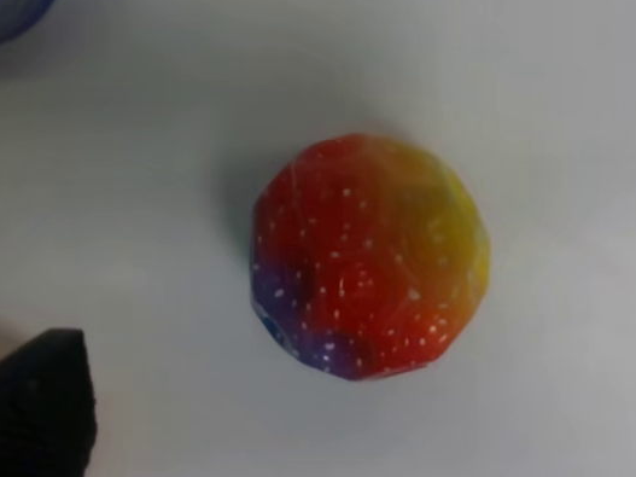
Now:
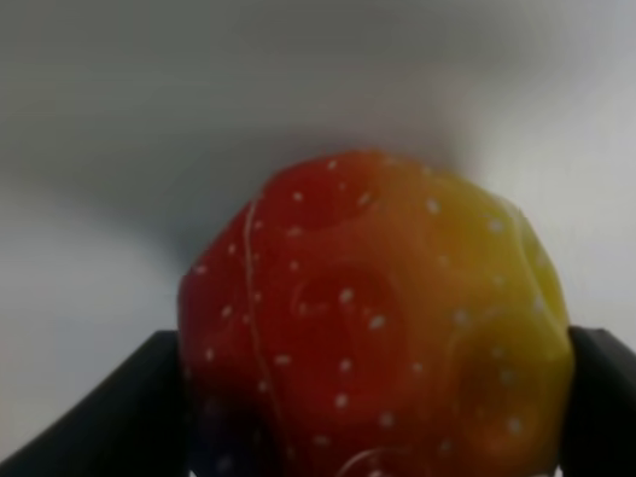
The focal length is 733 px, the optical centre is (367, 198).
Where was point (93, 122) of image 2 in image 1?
[191, 192]
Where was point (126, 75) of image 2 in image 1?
[209, 162]
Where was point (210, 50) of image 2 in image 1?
[257, 143]
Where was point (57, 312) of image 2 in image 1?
[171, 316]
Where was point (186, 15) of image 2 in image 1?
[242, 125]
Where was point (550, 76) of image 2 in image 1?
[455, 138]
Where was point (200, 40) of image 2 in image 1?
[251, 138]
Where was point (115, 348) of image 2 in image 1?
[207, 338]
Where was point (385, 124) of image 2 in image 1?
hidden
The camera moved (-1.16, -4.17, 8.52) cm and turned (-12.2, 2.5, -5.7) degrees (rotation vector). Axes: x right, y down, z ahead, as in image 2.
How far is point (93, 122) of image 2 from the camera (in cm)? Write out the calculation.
Match in image 1: (191, 192)
Lens distortion: small
With the camera's turn undone = (191, 192) rotated by (12.2, -2.5, 5.7) degrees = (161, 12)
Disparity in y = 12 - 122 = -110 px
Pixels from centre = 12 - 198 = -186 px
Depth = (focal length * move down - pixels from centre * move ahead) / disparity = (733 * (-4.17) - (-186) * 8.52) / (-110) = (-3056.61 - (-1584.72)) / (-110) = -1471.89 / (-110) = 13.4 cm
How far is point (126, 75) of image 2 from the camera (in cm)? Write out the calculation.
Match in image 1: (209, 162)
Lens distortion: small
With the camera's turn undone = (209, 162) rotated by (12.2, -2.5, 5.7) degrees = (181, -18)
Disparity in y = -18 - 75 = -93 px
Pixels from centre = -18 - 198 = -216 px
Depth = (focal length * move down - pixels from centre * move ahead) / disparity = (733 * (-4.17) - (-216) * 8.52) / (-93) = (-3056.61 - (-1840.32)) / (-93) = -1216.29 / (-93) = 13.1 cm
